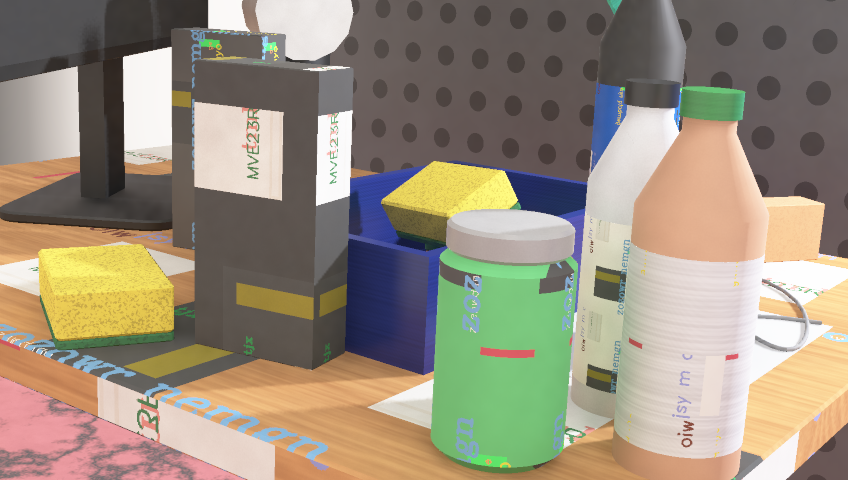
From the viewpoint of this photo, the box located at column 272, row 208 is 69 centimeters away.
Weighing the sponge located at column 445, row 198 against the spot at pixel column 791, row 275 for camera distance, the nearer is the sponge located at column 445, row 198.
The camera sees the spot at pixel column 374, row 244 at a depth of 71 centimeters.
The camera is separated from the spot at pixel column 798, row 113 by 123 centimeters.
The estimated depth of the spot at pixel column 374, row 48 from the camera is 156 centimeters.
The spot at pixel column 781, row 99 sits 123 centimeters from the camera.
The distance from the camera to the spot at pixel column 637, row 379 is 56 centimeters.
